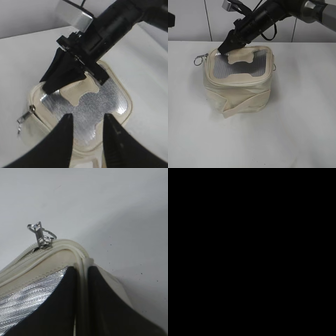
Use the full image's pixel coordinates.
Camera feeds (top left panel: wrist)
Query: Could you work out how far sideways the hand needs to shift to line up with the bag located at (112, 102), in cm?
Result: right by 5.0 cm
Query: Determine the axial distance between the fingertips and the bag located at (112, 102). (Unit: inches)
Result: 7.7 in
